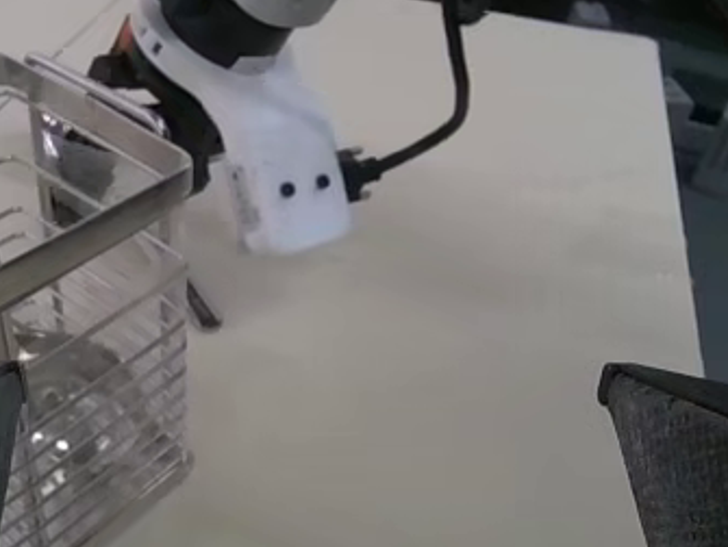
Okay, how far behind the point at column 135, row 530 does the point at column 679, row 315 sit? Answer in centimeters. How much farther the point at column 679, row 315 is than the point at column 135, row 530 from the camera: 14.5 centimetres.
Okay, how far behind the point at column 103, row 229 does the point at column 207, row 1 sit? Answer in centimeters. How much farther the point at column 207, row 1 is than the point at column 103, row 229 from the camera: 9.8 centimetres.
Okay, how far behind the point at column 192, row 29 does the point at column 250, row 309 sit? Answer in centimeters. How much farther the point at column 250, row 309 is than the point at column 192, row 29 from the camera: 6.8 centimetres.
